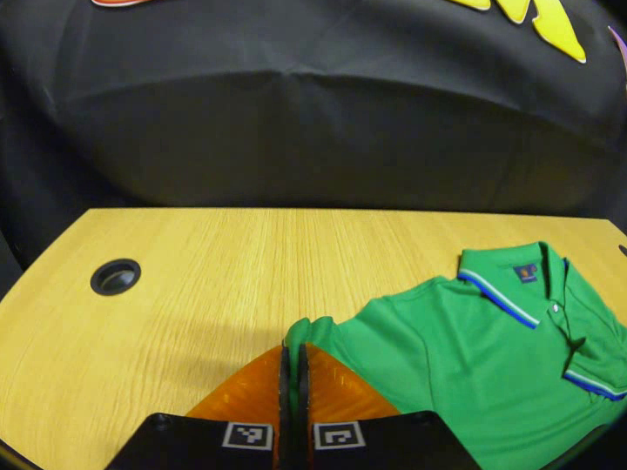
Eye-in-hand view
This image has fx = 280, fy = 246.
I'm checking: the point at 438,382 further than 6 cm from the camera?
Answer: yes
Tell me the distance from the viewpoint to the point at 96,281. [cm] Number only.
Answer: 19.3
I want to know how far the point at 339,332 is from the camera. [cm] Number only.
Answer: 18.3
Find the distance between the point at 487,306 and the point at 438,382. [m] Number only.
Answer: 0.097
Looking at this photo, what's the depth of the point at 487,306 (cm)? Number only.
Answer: 20.2
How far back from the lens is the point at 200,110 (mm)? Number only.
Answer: 253
